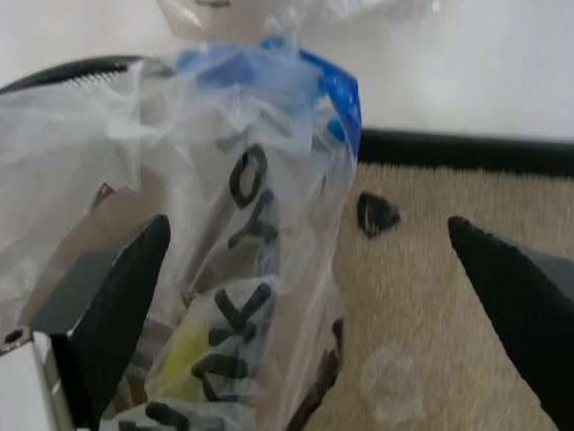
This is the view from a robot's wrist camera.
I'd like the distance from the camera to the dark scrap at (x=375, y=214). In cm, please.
47.3cm.
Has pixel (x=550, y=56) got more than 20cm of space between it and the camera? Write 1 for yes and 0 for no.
1
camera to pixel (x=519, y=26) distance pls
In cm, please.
37.2cm.
